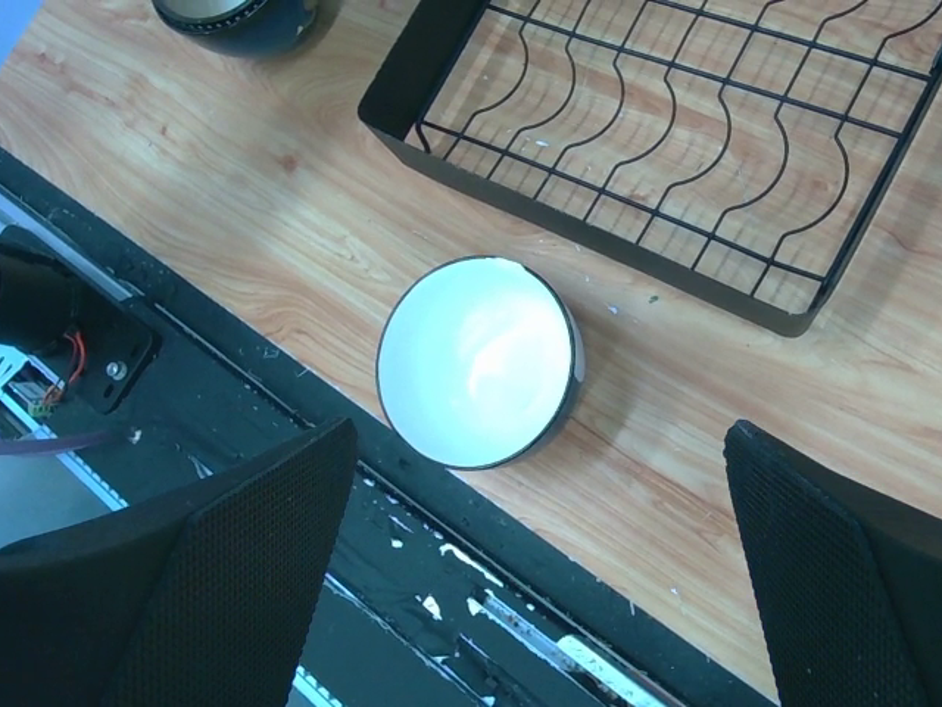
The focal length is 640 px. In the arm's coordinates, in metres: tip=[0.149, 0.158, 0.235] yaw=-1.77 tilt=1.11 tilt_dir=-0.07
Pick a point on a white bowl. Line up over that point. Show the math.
White bowl: pixel (480, 345)
Where the gripper would land: (654, 471)
Error right in the image ≈ -0.095 m
Error up in the image ≈ 0.071 m
Image right, in the arm's axes = (cos(yaw), sin(yaw)) = (cos(-1.77), sin(-1.77)) = (-0.198, -0.980)
Image up, in the arm's axes = (-sin(yaw), cos(yaw)) = (0.980, -0.198)
Move = error right × image right + error up × image up = -0.095 × (-0.198, -0.980) + 0.071 × (0.980, -0.198) = (0.088, 0.079) m
New position = tip + move = (0.149, 0.158) + (0.088, 0.079) = (0.237, 0.237) m
Distance to move = √(0.088² + 0.079²) = 0.118 m
Lined up already (within 0.02 m)? 0.118 ≥ 0.02, so no
